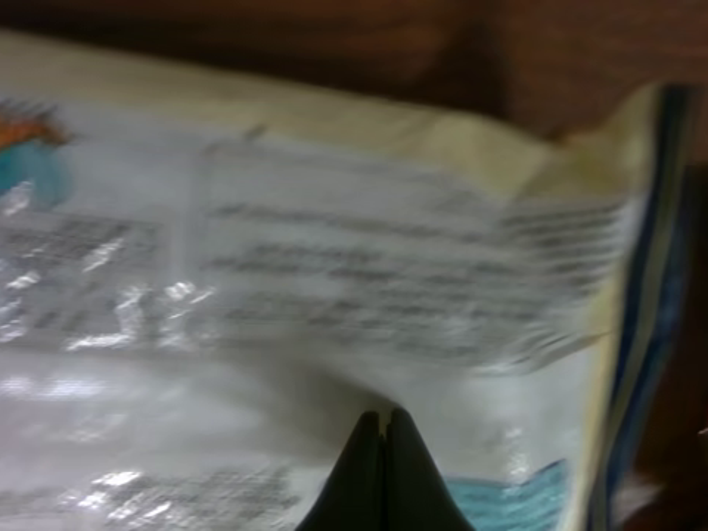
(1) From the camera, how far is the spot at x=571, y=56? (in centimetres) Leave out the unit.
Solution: 13.4
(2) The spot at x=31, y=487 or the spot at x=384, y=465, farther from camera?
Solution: spot at x=31, y=487
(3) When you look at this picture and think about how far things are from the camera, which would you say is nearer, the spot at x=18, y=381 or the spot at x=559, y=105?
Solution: spot at x=18, y=381
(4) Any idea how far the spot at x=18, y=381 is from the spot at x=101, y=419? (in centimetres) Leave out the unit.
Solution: 1.8
